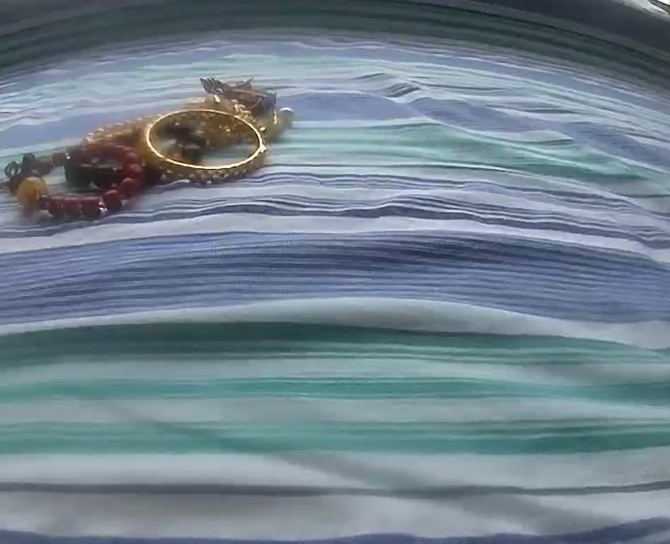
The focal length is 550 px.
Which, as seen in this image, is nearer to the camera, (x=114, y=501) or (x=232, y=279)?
(x=114, y=501)

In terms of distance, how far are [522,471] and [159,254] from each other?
0.510 feet

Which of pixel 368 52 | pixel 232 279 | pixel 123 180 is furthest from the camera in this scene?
pixel 368 52

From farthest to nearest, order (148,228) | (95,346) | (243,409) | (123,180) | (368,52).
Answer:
(368,52) > (123,180) > (148,228) > (95,346) > (243,409)

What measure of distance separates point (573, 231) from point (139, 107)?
1.036 feet

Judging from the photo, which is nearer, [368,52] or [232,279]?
[232,279]

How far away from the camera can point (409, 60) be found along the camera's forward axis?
52.2cm

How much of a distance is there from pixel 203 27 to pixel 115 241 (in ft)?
1.680

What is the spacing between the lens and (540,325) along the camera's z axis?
7.19 inches

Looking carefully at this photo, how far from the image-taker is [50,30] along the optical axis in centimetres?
61.2

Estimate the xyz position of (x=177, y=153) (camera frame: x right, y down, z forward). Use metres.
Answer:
(-0.083, -0.067, 0.284)

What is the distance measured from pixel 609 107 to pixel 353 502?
0.499 m

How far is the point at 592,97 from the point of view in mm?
498

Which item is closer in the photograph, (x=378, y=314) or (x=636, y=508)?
(x=636, y=508)

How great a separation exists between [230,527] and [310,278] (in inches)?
4.02

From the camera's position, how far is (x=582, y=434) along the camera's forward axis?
0.142 meters

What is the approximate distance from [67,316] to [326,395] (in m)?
0.102

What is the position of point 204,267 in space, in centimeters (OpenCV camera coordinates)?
(-4.9, -0.3, 20.3)

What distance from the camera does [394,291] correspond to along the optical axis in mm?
195

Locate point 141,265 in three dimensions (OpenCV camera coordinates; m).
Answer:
(-0.074, -0.005, 0.202)

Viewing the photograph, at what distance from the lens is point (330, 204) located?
0.812 feet

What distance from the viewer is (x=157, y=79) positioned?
1.522 ft

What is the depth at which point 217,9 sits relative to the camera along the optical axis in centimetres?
62.5
